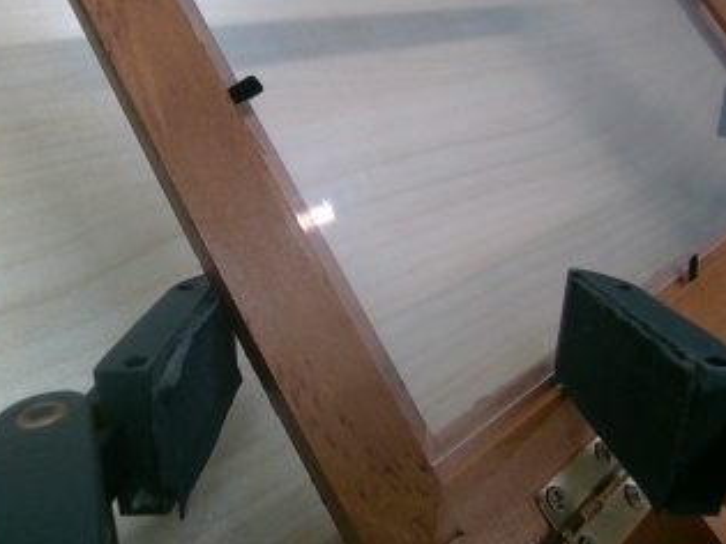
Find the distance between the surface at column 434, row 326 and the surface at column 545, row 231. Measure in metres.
roughly 0.074 metres

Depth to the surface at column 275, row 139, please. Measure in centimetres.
Approximately 17.4 centimetres.

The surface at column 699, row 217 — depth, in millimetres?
I'd say 252 millimetres.

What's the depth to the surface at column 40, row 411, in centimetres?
Depth: 6.2 centimetres.

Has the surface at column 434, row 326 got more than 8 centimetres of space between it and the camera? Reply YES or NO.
YES

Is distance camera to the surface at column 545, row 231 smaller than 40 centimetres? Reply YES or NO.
YES

